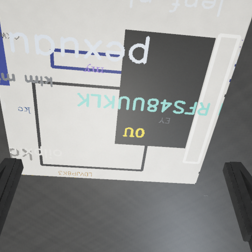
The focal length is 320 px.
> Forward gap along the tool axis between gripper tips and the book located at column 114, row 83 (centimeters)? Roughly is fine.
7
